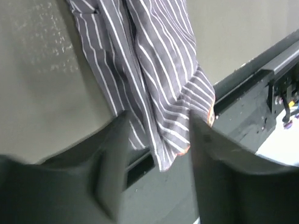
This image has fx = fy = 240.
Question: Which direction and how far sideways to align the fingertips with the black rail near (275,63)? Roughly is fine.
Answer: 190 mm right

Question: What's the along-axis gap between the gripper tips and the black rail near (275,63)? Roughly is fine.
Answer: Approx. 194 mm

